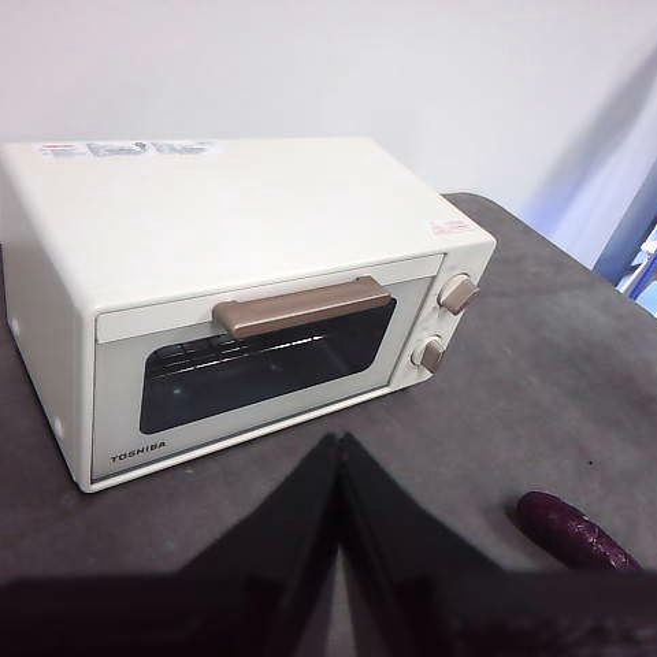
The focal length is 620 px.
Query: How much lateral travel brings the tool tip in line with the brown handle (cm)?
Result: left 5.0 cm
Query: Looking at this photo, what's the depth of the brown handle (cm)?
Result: about 40.6 cm
